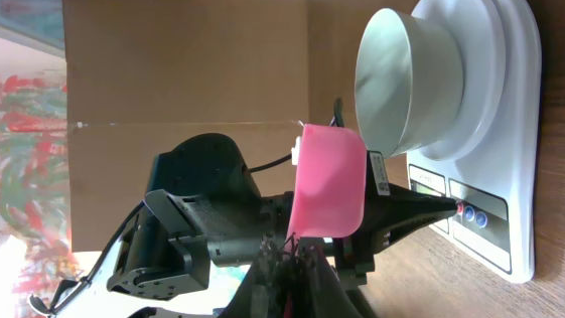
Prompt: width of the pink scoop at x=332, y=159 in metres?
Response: 0.023 m.

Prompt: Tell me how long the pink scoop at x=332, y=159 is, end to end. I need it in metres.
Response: 0.037 m.

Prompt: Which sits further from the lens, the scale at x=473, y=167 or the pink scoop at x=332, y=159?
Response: The scale.

